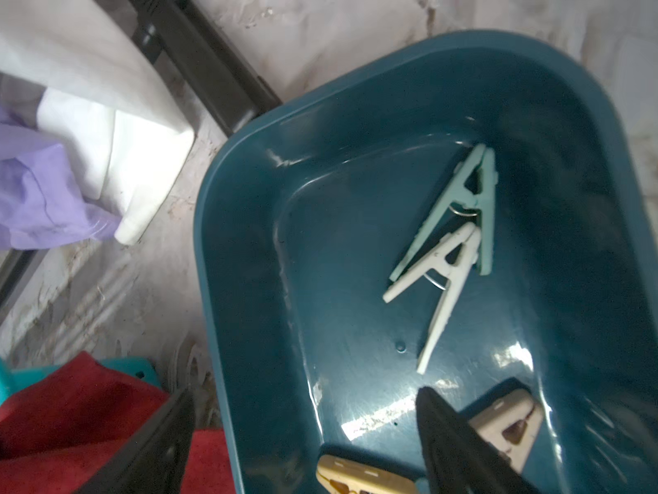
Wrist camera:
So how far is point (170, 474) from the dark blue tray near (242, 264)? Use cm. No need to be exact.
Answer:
10 cm
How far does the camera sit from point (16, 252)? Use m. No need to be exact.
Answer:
Close to 0.24 m.
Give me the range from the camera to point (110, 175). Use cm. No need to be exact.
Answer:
21 cm.
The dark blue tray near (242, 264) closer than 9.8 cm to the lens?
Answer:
No.
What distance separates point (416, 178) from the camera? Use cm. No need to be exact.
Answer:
16 cm, roughly.
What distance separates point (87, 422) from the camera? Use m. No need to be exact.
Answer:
Point (87, 422) sits about 0.14 m away.
